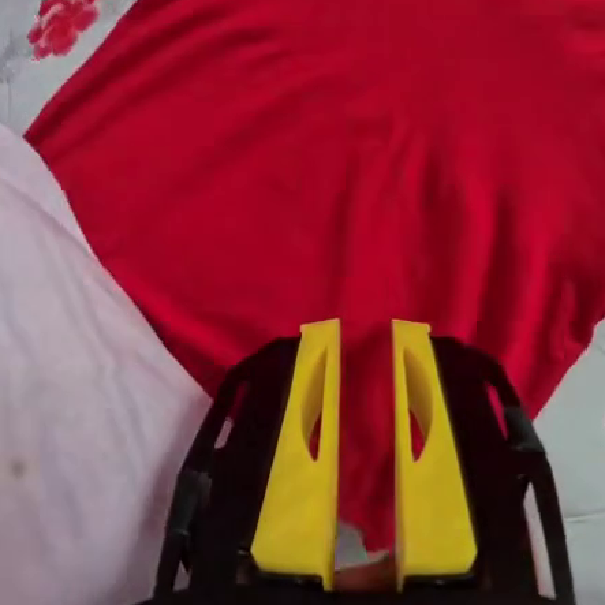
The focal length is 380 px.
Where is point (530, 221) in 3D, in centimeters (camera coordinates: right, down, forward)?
(11.1, -4.2, 16.7)

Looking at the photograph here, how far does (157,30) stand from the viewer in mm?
197

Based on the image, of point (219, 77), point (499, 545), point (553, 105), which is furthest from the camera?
point (219, 77)

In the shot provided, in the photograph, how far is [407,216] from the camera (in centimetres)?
18.2

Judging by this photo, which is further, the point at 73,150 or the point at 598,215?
the point at 73,150

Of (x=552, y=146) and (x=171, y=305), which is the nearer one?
(x=552, y=146)

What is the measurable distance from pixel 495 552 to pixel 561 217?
0.562 ft

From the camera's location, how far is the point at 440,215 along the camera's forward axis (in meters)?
0.177

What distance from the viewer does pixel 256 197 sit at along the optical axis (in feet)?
0.649

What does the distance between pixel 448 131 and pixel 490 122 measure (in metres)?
0.022

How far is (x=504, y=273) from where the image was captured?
0.172 meters

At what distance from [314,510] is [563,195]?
7.29 inches

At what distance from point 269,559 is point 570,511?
0.766ft

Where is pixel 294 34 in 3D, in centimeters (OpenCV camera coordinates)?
(-0.7, -14.5, 18.2)

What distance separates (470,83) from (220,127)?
0.434 ft

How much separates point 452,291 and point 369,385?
6.2 centimetres

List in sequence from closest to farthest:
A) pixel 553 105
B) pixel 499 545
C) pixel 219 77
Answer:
pixel 499 545, pixel 553 105, pixel 219 77

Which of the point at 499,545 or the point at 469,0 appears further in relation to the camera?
the point at 469,0

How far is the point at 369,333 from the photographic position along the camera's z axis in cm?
18.8

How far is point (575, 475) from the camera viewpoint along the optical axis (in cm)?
18.1

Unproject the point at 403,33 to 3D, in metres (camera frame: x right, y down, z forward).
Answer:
(0.049, -0.140, 0.168)

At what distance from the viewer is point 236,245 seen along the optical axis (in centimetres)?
20.2

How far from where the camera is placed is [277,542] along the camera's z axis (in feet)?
0.195
